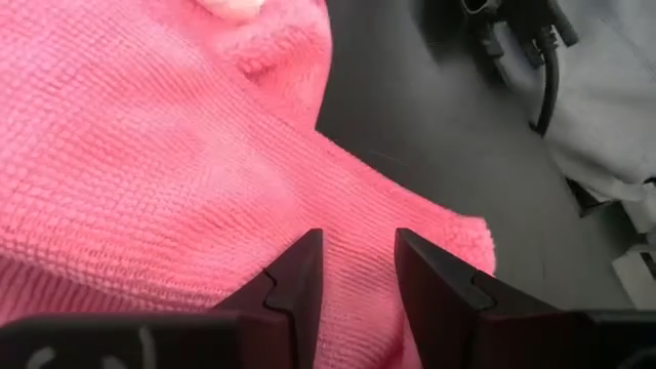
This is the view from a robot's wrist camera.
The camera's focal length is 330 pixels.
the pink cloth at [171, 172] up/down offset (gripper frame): up: 28 mm
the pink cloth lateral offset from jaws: left: 54 mm
